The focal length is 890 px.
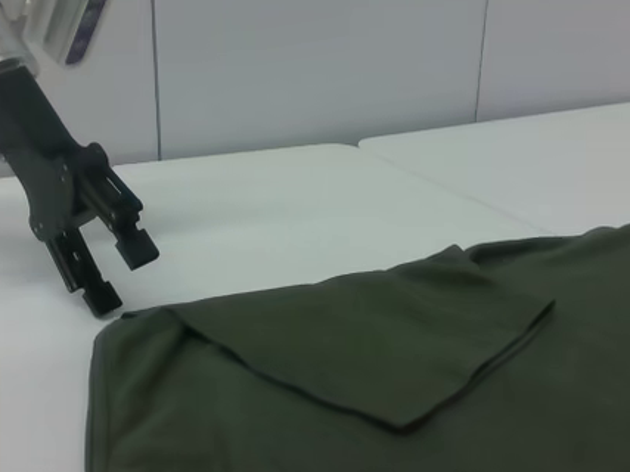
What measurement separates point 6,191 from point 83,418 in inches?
16.44

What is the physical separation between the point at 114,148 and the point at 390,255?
0.373 m

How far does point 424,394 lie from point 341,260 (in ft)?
0.702

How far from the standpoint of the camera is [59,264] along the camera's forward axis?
0.581m

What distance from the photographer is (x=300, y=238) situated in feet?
2.349

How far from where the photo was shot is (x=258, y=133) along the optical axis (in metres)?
0.991

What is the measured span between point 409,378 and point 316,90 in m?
0.573

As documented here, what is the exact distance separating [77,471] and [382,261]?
0.312 m

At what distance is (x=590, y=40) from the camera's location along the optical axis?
1.157m

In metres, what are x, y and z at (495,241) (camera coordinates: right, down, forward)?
(0.142, 0.004, 0.718)

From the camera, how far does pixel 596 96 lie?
119.4cm

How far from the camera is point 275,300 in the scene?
57.3 centimetres

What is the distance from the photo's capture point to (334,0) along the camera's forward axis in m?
0.977

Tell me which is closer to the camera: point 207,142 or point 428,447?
point 428,447

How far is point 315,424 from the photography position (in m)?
0.442

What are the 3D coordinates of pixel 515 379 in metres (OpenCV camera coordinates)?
(0.108, 0.078, 0.492)

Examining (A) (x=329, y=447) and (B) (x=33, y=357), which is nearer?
(A) (x=329, y=447)

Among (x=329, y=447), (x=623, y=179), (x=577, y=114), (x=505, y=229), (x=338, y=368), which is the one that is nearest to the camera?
(x=329, y=447)

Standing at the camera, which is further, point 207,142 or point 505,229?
point 207,142

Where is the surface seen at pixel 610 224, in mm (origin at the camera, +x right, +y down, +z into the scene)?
(242, -9, 756)

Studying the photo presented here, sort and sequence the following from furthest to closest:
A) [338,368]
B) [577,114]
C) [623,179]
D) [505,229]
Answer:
[577,114] → [623,179] → [505,229] → [338,368]

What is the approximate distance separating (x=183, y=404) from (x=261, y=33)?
0.582 meters

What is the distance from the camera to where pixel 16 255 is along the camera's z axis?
673 mm
